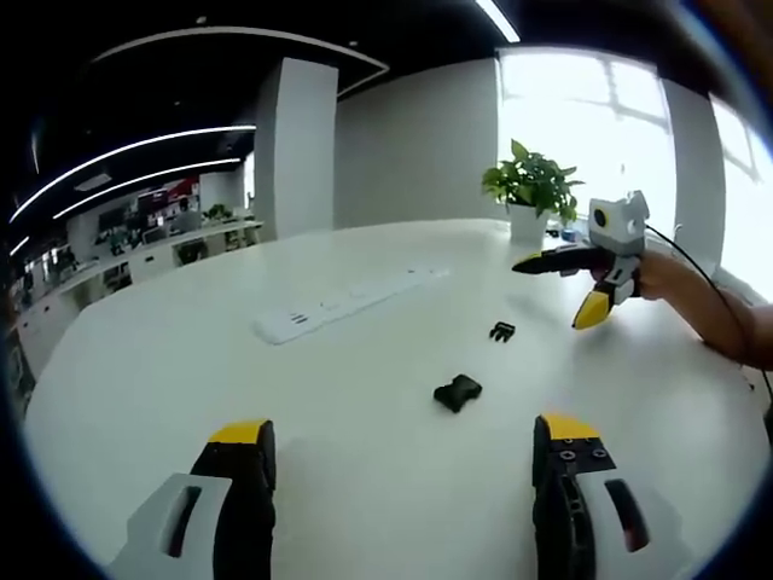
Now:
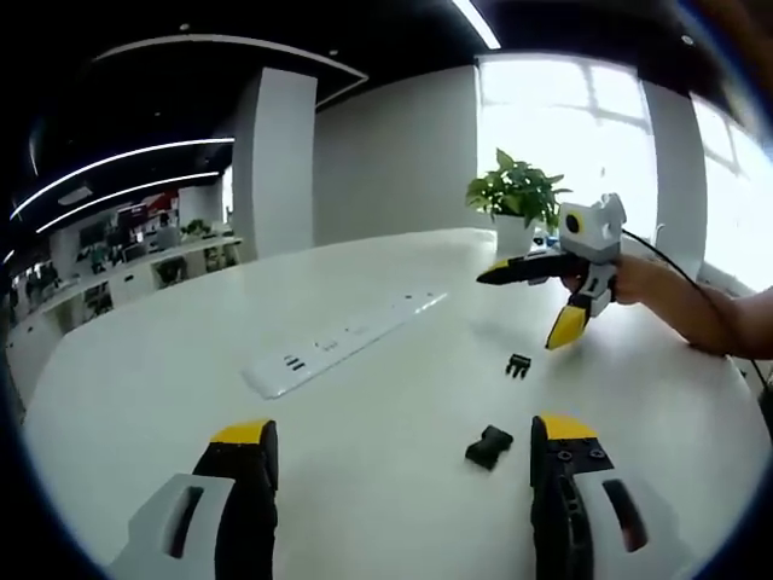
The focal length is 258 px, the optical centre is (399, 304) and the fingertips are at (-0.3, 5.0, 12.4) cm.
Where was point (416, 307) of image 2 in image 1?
[417, 279]
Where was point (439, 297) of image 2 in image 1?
[441, 274]
